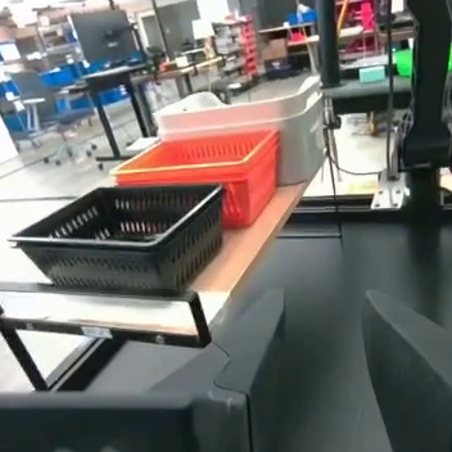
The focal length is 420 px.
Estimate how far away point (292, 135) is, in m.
0.476
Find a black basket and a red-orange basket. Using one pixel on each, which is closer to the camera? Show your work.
Black basket: pixel (91, 251), depth ≈ 31.5 cm
Red-orange basket: pixel (211, 166), depth ≈ 38.5 cm
Depths: 31.5 < 38.5
Closer: black basket
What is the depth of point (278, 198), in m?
0.475
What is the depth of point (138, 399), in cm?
3.5
